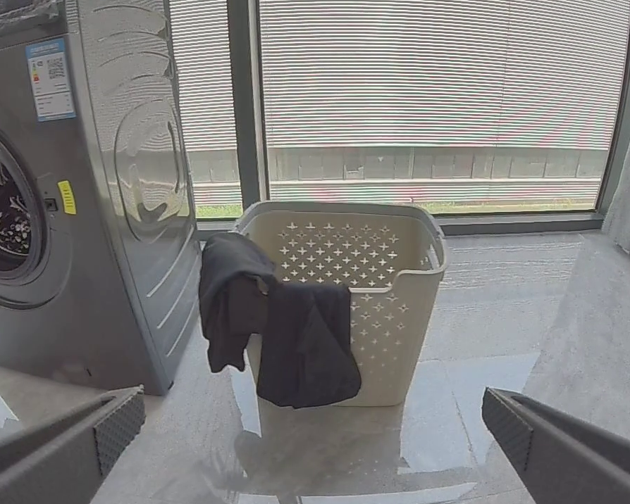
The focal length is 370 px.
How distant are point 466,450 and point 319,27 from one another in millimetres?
1217

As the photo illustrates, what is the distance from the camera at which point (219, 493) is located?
1.880 ft

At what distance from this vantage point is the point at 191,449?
645 mm

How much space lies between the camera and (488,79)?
1.139 metres

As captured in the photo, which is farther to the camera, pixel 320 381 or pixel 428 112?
pixel 428 112

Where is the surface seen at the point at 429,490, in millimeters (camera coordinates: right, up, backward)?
(201, -423, -576)

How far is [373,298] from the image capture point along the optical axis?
57.3cm

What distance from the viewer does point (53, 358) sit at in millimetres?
693

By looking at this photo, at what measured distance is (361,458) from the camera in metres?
0.639

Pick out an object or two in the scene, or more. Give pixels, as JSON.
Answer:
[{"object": "basket", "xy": [359, 284]}]

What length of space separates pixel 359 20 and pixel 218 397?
1.156 metres

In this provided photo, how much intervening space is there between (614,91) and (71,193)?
5.781 feet

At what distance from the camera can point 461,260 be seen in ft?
4.000

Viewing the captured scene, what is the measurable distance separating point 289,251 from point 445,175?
0.822 metres

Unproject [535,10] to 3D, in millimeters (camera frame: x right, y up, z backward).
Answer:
(776, 811, -985)

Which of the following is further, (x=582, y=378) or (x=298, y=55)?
(x=298, y=55)

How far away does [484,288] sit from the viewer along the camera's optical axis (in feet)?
3.539

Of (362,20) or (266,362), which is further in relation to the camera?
(362,20)
